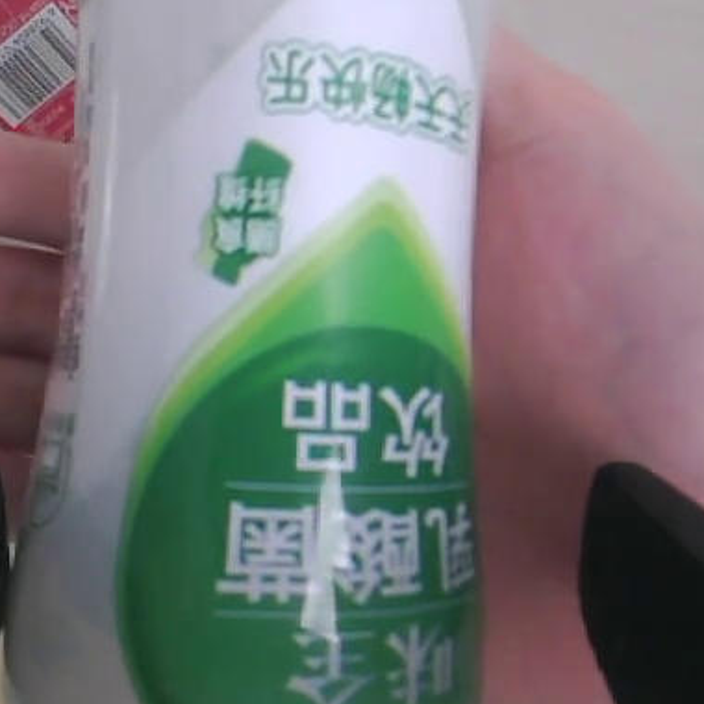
**Question:** Which way and how far, horizontally and vertically, to line the fingers up with the palm at (630, 291)?
(a) left 4.6 cm; down 2.7 cm
(b) right 4.6 cm; up 2.7 cm
(c) right 4.6 cm; down 2.7 cm
(d) left 4.6 cm; up 2.7 cm
**Answer:** b

